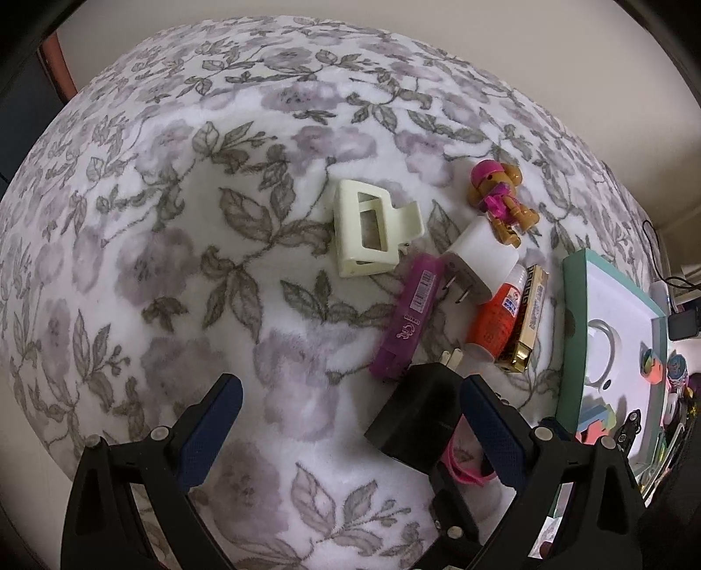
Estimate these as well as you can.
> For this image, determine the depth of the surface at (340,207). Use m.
0.142 m
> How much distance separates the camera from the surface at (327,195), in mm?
175 mm
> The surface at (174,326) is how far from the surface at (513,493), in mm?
274 mm
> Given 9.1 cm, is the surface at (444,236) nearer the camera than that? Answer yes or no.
no
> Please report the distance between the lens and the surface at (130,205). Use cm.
15.4 cm
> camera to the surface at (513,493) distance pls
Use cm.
14.2 cm
